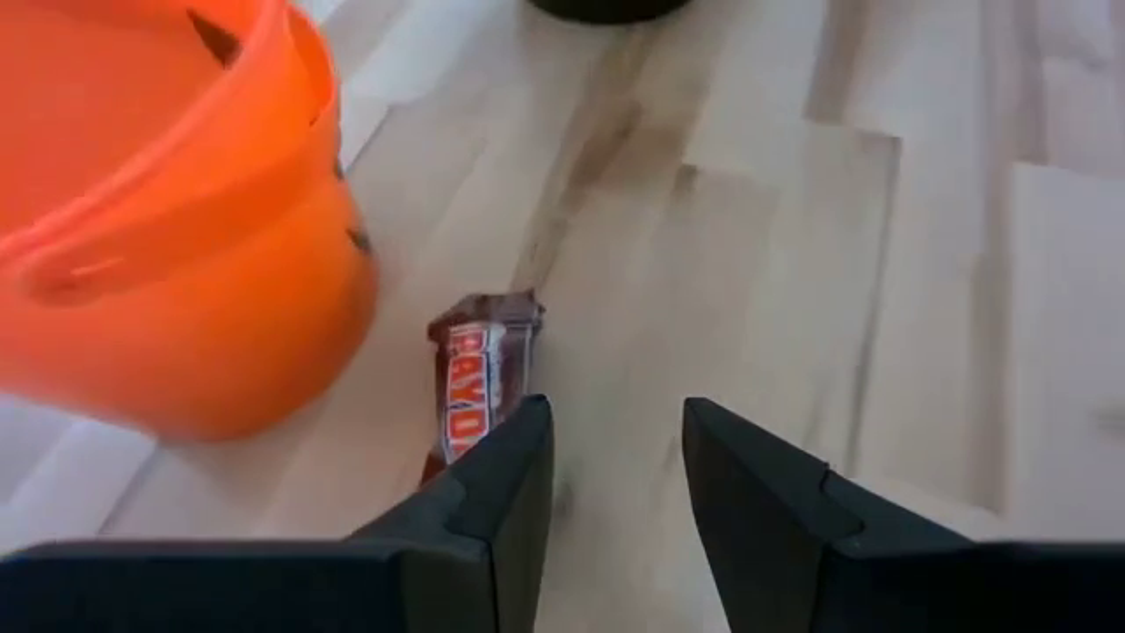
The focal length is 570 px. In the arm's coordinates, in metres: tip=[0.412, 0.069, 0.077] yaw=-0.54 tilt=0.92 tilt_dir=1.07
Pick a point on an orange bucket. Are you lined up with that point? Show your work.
Orange bucket: pixel (159, 229)
Spot straight below the gripper: (614, 521)
Gap right in the image: about -0.087 m
Gap up in the image: about 0.031 m
Image right, in the arm's axes = (cos(yaw), sin(yaw)) = (cos(-0.54), sin(-0.54)) = (0.858, -0.514)
Image up, in the arm's axes = (-sin(yaw), cos(yaw)) = (0.514, 0.858)
Move = gap right * image right + gap up * image up = -0.087 * (0.858, -0.514) + 0.031 * (0.514, 0.858) = (-0.059, 0.071) m
New position = tip + move = (0.412, 0.069) + (-0.059, 0.071) = (0.353, 0.140) m
Length of the move = sqrt((-0.059)^2 + 0.071^2) = 0.092 m
Lined up (within 0.02 m)? 0.092 >= 0.02, so no
